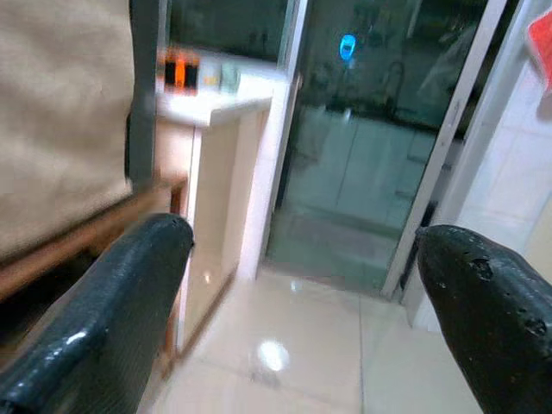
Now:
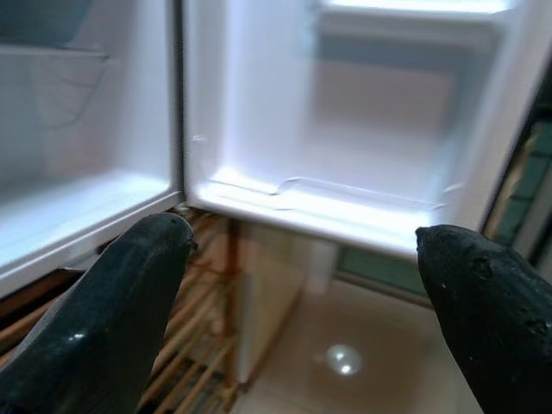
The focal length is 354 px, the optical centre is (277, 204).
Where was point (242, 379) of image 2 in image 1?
[179, 348]
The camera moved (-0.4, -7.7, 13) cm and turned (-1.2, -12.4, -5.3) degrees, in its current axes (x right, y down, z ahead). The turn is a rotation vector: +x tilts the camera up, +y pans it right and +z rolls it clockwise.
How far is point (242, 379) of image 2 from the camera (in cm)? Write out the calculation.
Same point in image 1: (179, 348)
Lens distortion: small
Without the rotation = (179, 348) rotated by (1.2, 12.4, 5.3) degrees = (247, 328)
Shift in y = 328 - 379 = -51 px
Pixels from centre = 328 - 204 = 124 px
Depth = (focal length * move down - pixels from centre * move ahead) / shift = (354 * (-7.7) - 124 * 13) / (-51) = (-2725.8 - 1612) / (-51) = -4337.8 / (-51) = 85.1 cm
